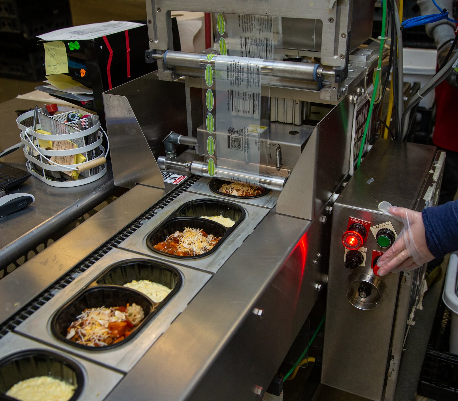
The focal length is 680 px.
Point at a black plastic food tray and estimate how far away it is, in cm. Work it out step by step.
Position in the image: (98, 301)
Edge pixels: (51, 323), (150, 299)
Size in pixels = sqrt((150 - 51)^2 + (323 - 299)^2) = 102 px
True size ≈ 16.6 cm
Distance from the camera = focal length * true size / size in pixels = 680 * 16.6 / 102 = 110.7 cm
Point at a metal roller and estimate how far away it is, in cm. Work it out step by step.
Position in the image: (265, 65)
Edge pixels: (154, 55), (334, 73)
Size in pixels = sqrt((334 - 154)^2 + (73 - 55)^2) = 181 px
True size ≈ 32.4 cm
Distance from the camera = focal length * true size / size in pixels = 680 * 32.4 / 181 = 121.7 cm
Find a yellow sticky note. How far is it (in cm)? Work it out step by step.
Position in the image: (55, 57)
Edge pixels: (53, 41), (57, 73)
Size in pixels = sqrt((57 - 53)^2 + (73 - 41)^2) = 32 px
True size ≈ 6.8 cm
Distance from the camera = focal length * true size / size in pixels = 680 * 6.8 / 32 = 144.5 cm
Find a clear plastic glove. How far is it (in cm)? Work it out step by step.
Position in the image: (405, 242)
Edge pixels: (403, 270), (407, 209)
Size in pixels = sqrt((407 - 403)^2 + (270 - 209)^2) = 61 px
True size ≈ 10.8 cm
Distance from the camera = focal length * true size / size in pixels = 680 * 10.8 / 61 = 120.4 cm
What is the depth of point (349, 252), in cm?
130.2
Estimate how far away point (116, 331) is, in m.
1.07
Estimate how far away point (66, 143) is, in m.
1.40
